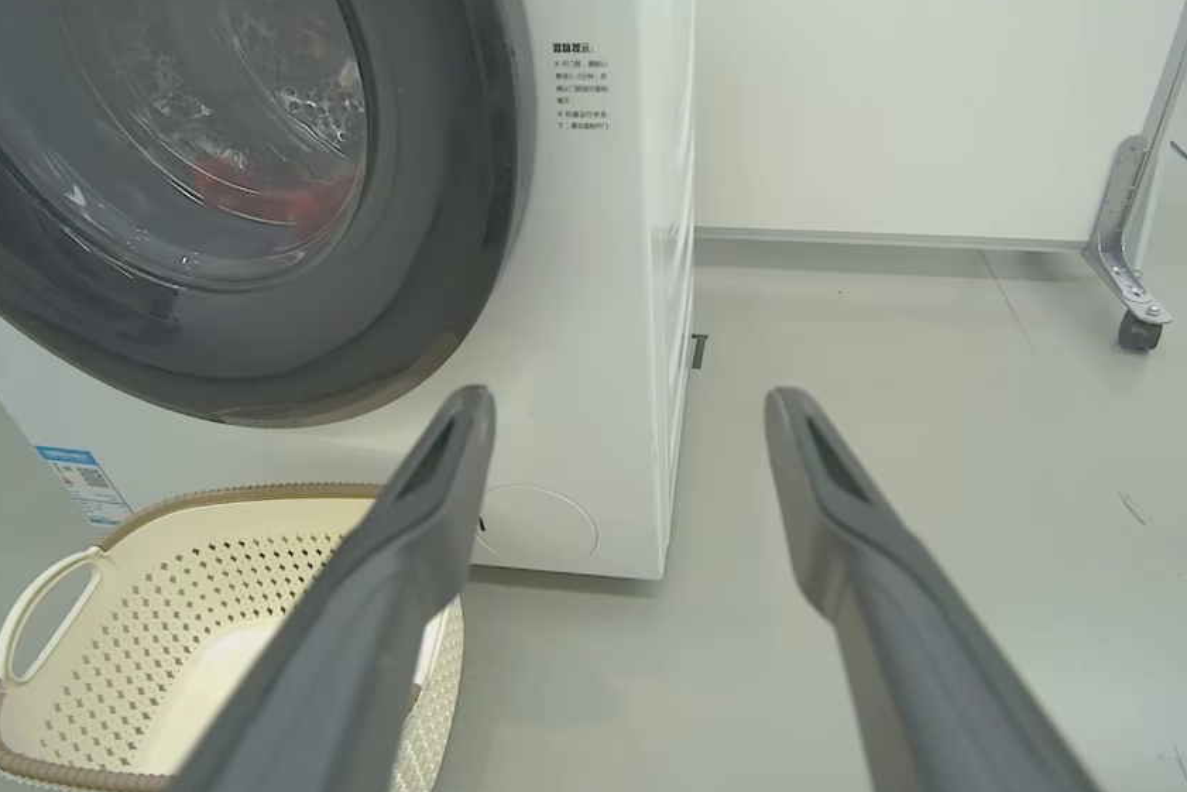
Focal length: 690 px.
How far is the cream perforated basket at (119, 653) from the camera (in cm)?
45.1
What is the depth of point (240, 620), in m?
0.604
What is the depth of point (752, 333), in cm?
96.5
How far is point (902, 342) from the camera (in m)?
0.924
